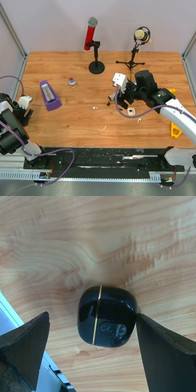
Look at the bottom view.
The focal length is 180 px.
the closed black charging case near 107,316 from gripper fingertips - 24 mm
